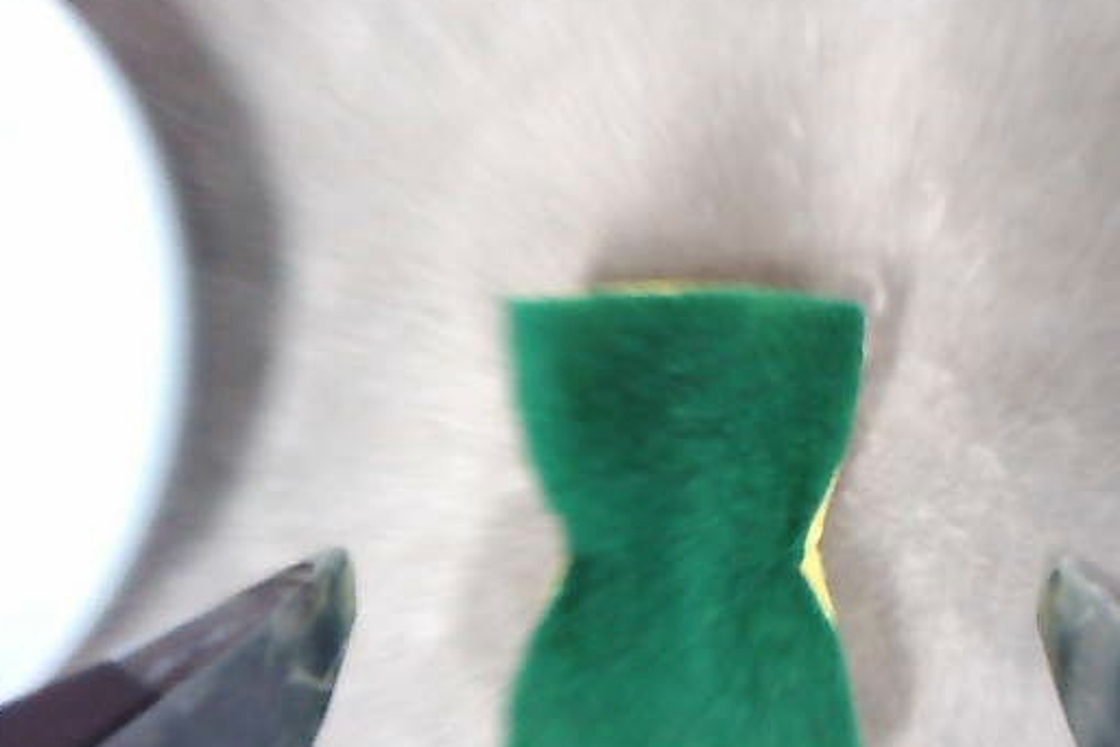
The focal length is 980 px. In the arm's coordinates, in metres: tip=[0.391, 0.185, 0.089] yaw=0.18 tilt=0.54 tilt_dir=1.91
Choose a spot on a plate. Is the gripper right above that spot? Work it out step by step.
Plate: at (60, 319)
Where the gripper would land: (719, 568)
Error right in the image: about -0.149 m
Error up in the image: about 0.053 m
Image right, in the arm's axes = (cos(yaw), sin(yaw)) = (cos(0.18), sin(0.18)) = (0.984, 0.179)
Image up, in the arm's axes = (-sin(yaw), cos(yaw)) = (-0.179, 0.984)
Move = error right * image right + error up * image up = -0.149 * (0.984, 0.179) + 0.053 * (-0.179, 0.984) = (-0.156, 0.025) m
Target = tip + move = (0.391, 0.185) + (-0.156, 0.025) = (0.235, 0.210) m
Length of the move = sqrt((-0.156)^2 + 0.025^2) = 0.158 m
Lined up (within 0.02 m)? 0.158 >= 0.02, so no
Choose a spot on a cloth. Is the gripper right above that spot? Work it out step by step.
Cloth: at (686, 564)
Where the gripper would land: (719, 568)
Error right in the image: about -0.006 m
Error up in the image: about 0.001 m
Image right, in the arm's axes = (cos(yaw), sin(yaw)) = (cos(0.18), sin(0.18)) = (0.984, 0.179)
Image up, in the arm's axes = (-sin(yaw), cos(yaw)) = (-0.179, 0.984)
Move = error right * image right + error up * image up = -0.006 * (0.984, 0.179) + 0.001 * (-0.179, 0.984) = (-0.006, 0.000) m
Target = tip + move = (0.391, 0.185) + (-0.006, 0.000) = (0.385, 0.185) m
Length of the move = sqrt((-0.006)^2 + 0.000^2) = 0.006 m
Lined up (within 0.02 m)? 0.006 < 0.02, so yes
